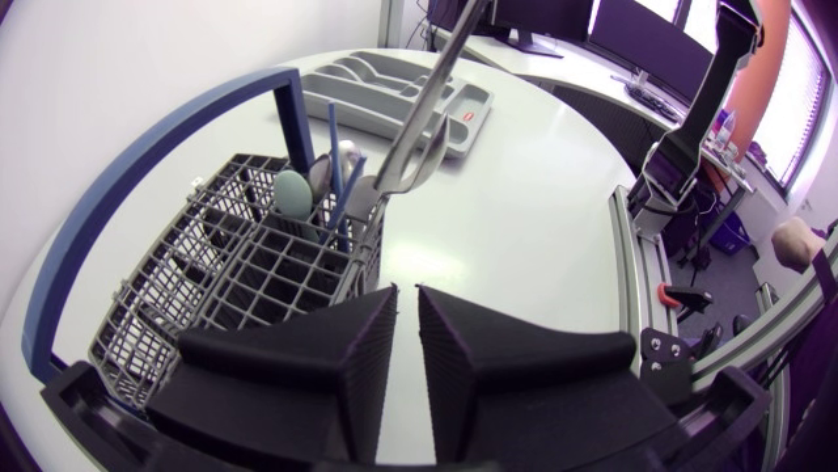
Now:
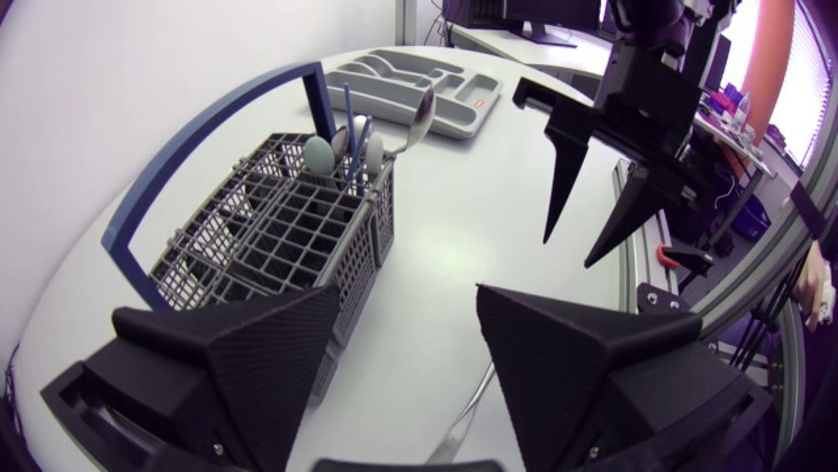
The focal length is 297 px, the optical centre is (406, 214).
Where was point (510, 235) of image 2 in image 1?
[507, 274]
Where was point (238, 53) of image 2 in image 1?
[210, 48]
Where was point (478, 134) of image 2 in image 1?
[470, 152]
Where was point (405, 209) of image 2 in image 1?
[390, 242]
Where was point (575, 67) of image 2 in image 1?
[561, 79]
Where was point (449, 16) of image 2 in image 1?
[434, 19]
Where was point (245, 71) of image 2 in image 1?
[216, 69]
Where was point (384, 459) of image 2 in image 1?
out of view
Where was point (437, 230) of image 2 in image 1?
[428, 269]
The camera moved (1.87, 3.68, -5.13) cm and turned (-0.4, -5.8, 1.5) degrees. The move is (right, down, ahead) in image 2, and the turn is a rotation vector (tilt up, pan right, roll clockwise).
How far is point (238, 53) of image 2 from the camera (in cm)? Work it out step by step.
Same point in image 1: (210, 48)
Lens distortion: too large to triangulate
Depth ≈ 60.7 cm
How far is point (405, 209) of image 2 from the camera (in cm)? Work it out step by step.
Same point in image 1: (390, 242)
Lens distortion: small
Corrected for the turn = (390, 242) rotated by (0.4, 5.8, -1.5) degrees = (421, 240)
Parallax in y = 240 - 209 = 31 px
Pixels from centre = 240 - 214 = 26 px
Depth = (focal length · move down - pixels from centre · move ahead) / parallax = (297 · 3.68 - 26 · (-5.13)) / 31 = (1092.96 - (-133.38)) / 31 = 1226.34 / 31 = 39.6 cm
